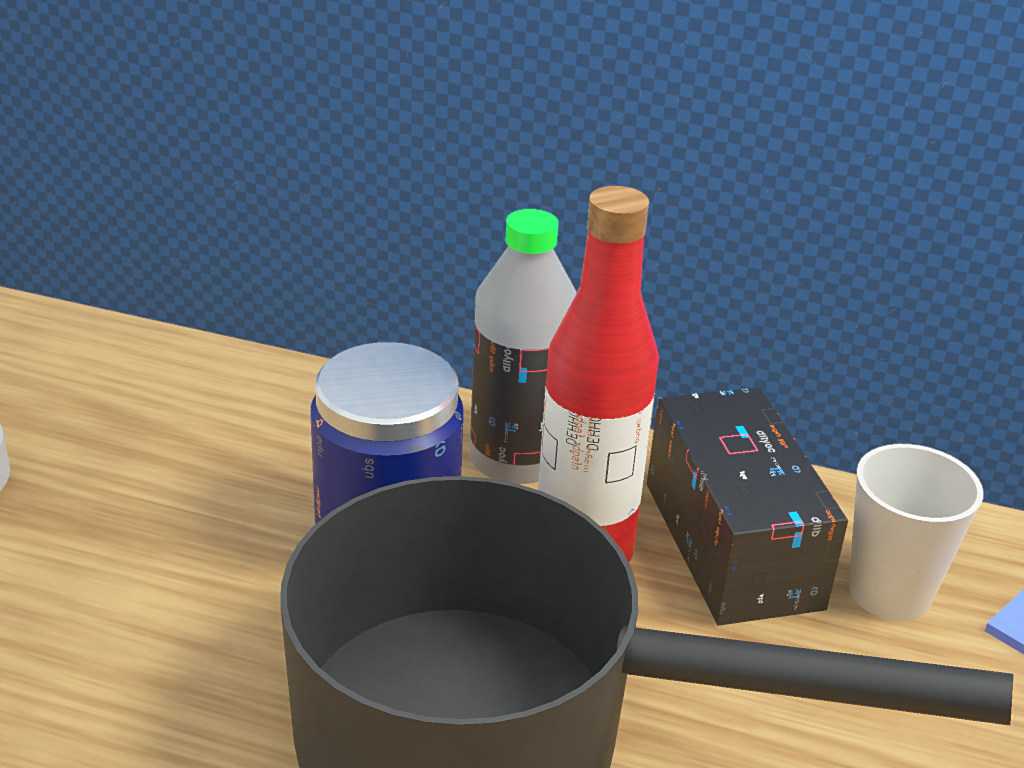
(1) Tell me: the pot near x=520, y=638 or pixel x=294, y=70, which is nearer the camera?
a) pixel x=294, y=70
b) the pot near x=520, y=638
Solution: b
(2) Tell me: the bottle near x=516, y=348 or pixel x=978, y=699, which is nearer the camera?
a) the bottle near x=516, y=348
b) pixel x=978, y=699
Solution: b
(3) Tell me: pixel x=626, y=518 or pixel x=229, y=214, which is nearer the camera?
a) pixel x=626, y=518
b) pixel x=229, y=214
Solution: a
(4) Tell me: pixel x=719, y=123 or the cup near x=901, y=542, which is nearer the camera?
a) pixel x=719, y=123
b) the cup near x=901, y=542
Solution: b
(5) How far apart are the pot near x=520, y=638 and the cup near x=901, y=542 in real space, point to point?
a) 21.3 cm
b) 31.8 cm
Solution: a
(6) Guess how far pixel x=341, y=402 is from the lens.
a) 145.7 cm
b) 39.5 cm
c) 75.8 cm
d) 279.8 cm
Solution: c
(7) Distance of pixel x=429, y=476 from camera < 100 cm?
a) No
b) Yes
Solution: b
